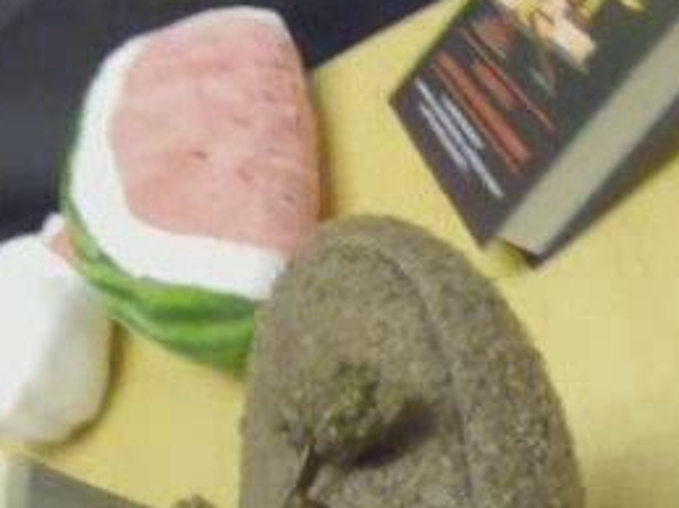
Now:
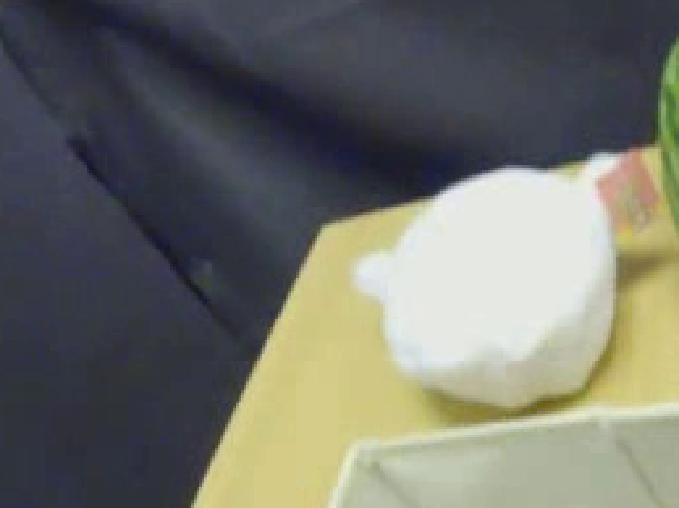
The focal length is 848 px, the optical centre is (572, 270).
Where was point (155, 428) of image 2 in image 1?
out of view
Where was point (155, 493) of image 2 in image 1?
out of view
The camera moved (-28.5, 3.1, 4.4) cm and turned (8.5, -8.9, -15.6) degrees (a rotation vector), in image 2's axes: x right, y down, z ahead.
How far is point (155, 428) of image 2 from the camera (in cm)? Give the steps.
Same point in image 1: out of view, so can't triangulate
Depth by eye ≈ 89.4 cm
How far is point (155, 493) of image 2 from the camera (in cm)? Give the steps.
Same point in image 1: out of view, so can't triangulate
Depth by eye ≈ 87.7 cm
